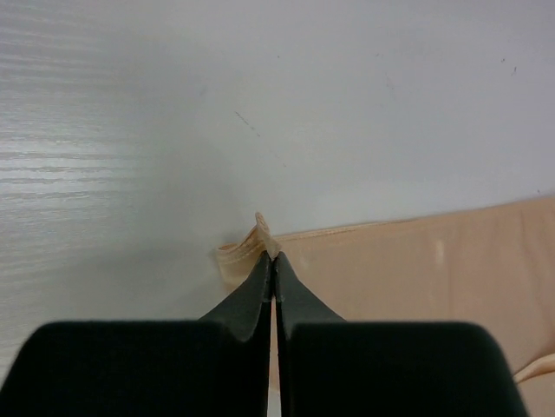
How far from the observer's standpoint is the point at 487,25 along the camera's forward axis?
31.9 cm

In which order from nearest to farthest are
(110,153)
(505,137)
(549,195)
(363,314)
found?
(110,153) → (363,314) → (505,137) → (549,195)

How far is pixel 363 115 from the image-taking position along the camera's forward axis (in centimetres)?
22.9

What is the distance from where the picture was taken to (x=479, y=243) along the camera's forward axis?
0.291 m

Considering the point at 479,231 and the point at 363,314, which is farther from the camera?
the point at 479,231

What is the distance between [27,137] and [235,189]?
9.2cm

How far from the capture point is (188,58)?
0.559ft

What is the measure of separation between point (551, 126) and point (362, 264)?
32.4 centimetres

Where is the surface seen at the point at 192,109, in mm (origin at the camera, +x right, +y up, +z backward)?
(-42, 50, -170)

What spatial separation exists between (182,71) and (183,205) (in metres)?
0.067

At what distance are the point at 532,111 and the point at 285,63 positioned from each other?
0.308 meters

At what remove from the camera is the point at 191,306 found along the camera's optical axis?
0.165 metres

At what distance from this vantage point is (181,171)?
16.6cm

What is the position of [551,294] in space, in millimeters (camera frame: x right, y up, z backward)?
(289, -89, -351)

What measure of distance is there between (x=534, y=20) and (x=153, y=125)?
0.436m

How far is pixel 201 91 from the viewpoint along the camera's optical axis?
0.567 feet

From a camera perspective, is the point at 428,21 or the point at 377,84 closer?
the point at 377,84

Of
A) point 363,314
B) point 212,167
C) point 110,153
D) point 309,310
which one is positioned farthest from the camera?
point 363,314

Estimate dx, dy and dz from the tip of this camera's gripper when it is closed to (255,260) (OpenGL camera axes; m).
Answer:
(-0.009, -0.005, -0.026)

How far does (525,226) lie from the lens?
0.332 meters

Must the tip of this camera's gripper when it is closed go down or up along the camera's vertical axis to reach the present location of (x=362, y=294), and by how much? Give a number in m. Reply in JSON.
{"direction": "down", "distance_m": 0.035}

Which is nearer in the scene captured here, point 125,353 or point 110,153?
point 125,353

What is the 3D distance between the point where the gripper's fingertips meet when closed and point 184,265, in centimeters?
4.6

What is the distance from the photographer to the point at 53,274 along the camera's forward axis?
0.138 m

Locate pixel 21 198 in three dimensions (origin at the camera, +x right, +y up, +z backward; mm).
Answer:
(-102, 4, -134)

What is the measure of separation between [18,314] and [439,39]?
1.090 feet

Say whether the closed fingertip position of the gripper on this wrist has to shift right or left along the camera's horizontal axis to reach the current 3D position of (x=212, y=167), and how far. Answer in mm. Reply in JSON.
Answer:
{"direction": "left", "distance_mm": 31}
